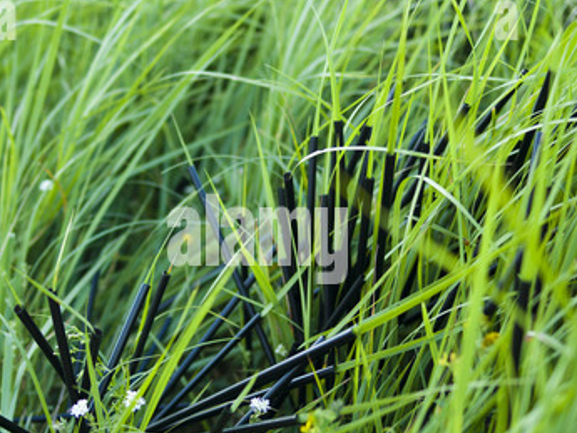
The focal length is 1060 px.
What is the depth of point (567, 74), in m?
1.028
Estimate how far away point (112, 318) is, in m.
1.249
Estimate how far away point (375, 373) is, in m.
0.989
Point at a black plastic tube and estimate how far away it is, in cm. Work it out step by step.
Pixel: (260, 378)
Endpoints: (149, 430), (355, 333)
Span in pixels = sqrt((355 - 149)^2 + (430 - 333)^2) = 228 px
Real span: about 21.0 cm
Distance = focal length * real span / span in pixels = 1060 * 21.0 / 228 = 97.6 cm
